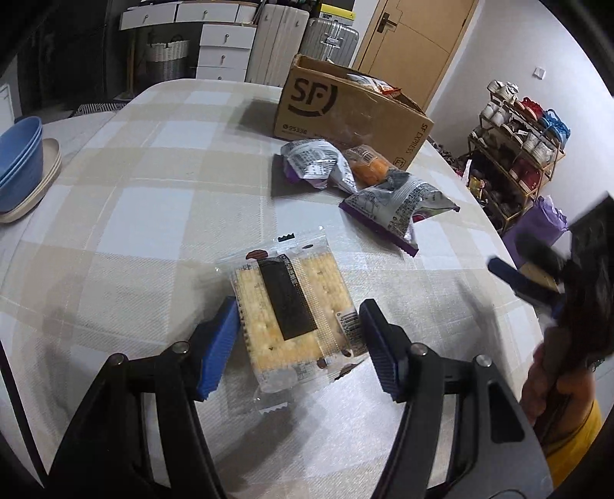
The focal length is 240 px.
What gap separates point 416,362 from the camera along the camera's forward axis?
68 millimetres

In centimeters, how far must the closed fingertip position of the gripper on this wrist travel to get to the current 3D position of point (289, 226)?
10.8

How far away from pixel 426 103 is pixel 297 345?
124.17 inches

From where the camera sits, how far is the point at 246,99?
41.0 centimetres

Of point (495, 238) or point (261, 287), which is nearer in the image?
point (261, 287)

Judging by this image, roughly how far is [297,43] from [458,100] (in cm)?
186.6

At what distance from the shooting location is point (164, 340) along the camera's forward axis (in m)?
0.130

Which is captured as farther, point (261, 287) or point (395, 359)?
point (261, 287)

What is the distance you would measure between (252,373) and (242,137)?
297mm

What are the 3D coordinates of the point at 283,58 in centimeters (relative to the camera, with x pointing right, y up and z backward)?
(-14.1, 137.7, -137.5)

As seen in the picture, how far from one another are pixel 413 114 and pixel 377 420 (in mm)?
353

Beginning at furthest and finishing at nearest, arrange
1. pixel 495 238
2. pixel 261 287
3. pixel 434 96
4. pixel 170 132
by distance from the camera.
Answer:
1. pixel 434 96
2. pixel 495 238
3. pixel 170 132
4. pixel 261 287

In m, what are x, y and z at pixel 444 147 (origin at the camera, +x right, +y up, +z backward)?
(1.595, 1.058, -2.150)

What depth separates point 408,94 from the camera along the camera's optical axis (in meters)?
2.155

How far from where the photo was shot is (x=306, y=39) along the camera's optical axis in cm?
127.2

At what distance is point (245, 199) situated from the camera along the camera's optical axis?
9.14 inches

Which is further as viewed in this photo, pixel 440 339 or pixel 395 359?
pixel 440 339

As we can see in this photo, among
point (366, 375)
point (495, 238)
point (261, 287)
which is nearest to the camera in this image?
point (261, 287)

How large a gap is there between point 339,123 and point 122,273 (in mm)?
305

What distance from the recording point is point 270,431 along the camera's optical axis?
11.4 centimetres

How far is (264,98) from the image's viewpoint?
435mm

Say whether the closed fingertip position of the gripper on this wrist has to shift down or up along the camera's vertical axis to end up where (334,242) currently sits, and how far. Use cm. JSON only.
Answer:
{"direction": "up", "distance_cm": 3.4}

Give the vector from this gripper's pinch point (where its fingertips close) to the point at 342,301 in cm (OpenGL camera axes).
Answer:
(2.1, 0.4, 1.1)

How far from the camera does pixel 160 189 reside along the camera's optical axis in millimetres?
209

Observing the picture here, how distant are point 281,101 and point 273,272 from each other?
10.01 inches

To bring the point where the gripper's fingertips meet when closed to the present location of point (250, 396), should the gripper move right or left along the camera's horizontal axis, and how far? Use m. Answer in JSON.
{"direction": "left", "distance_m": 0.034}

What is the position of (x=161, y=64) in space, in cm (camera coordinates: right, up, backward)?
(-103.2, 130.1, -112.2)
